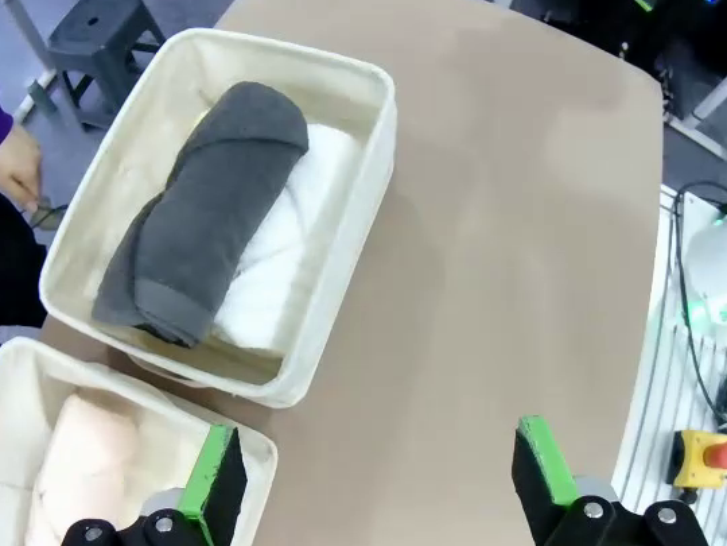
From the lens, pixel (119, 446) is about 34.5 cm away.
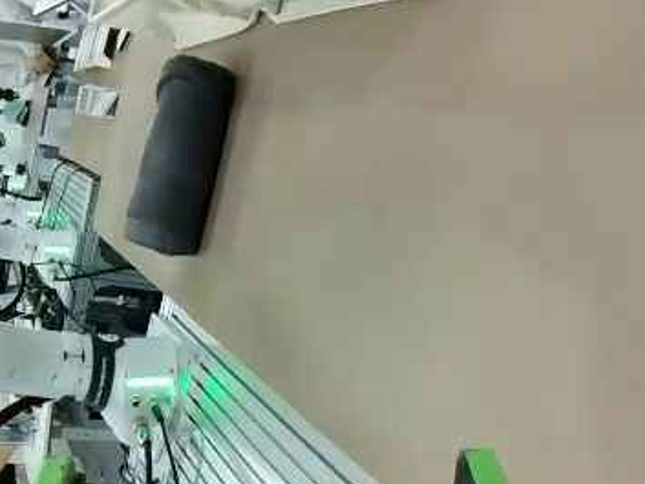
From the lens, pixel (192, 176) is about 67.6 cm away.
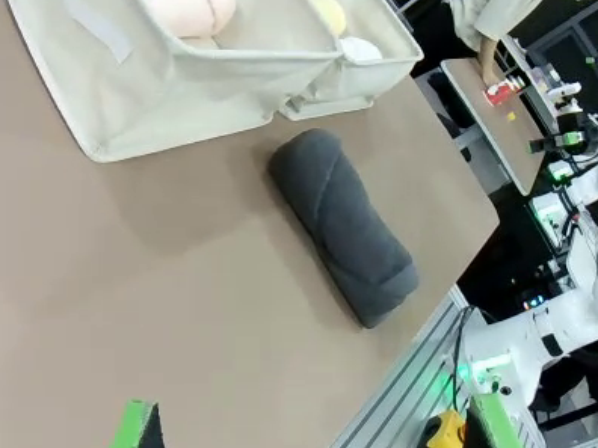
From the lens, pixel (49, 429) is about 30.7 cm away.
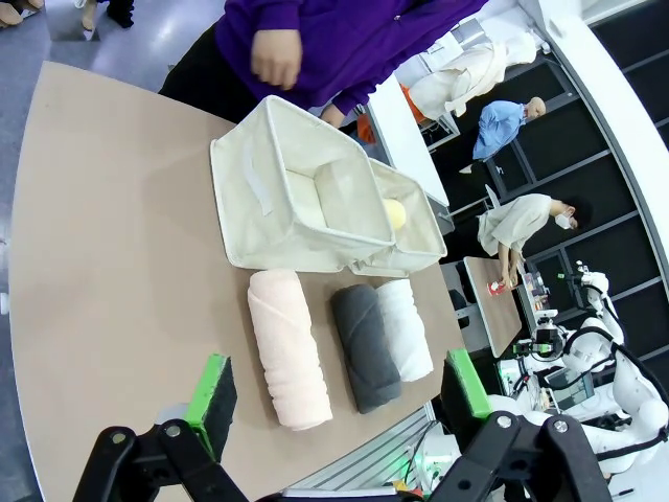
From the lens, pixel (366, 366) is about 60.9 cm away.
